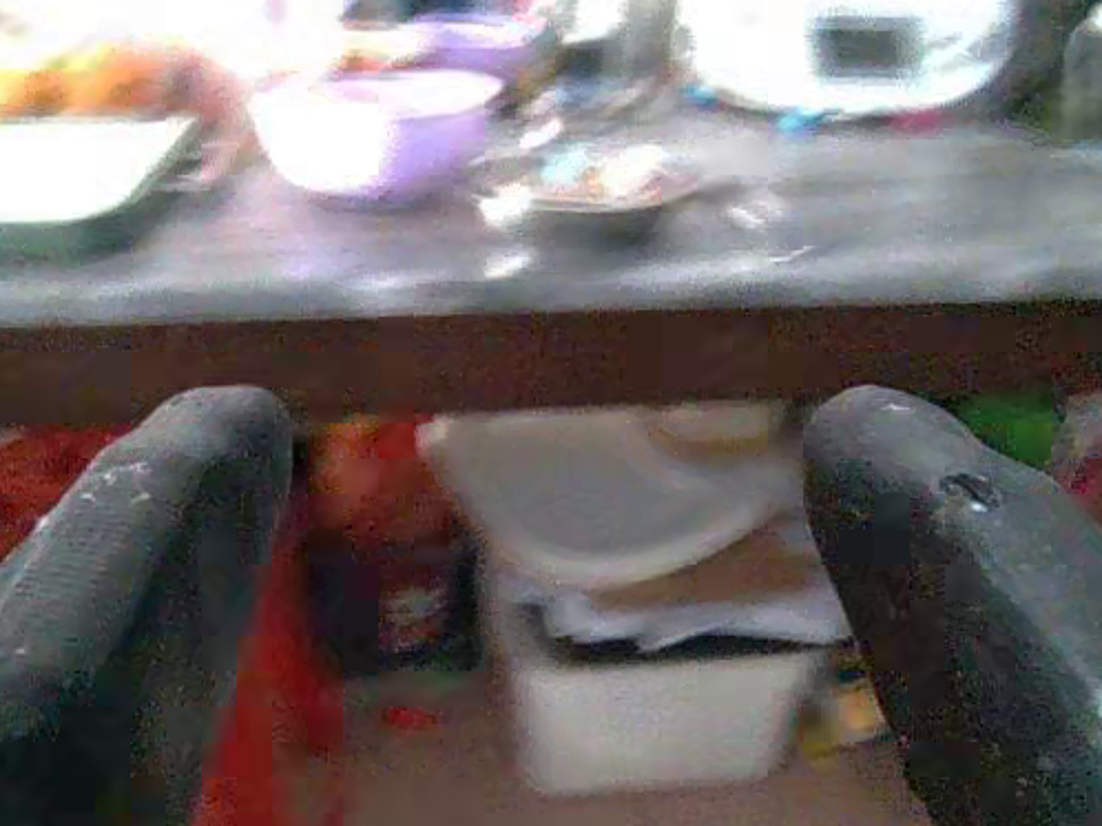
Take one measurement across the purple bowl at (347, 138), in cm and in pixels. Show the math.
True size: about 13.9 cm
Edges: (260, 138), (487, 138)
Size in pixels = 487 - 260 = 227 px
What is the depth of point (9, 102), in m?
0.695
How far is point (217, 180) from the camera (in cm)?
58.1
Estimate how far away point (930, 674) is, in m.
0.075
